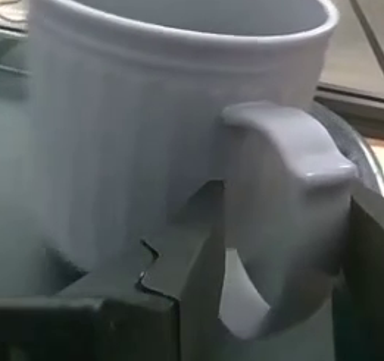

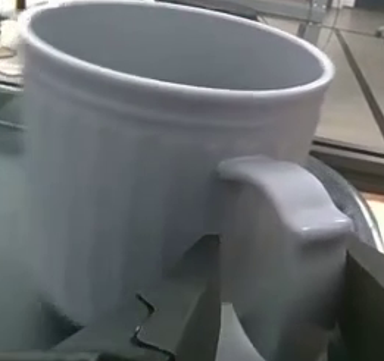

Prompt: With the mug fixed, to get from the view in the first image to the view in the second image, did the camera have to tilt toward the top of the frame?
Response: Yes

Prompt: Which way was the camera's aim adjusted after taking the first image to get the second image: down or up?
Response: Up

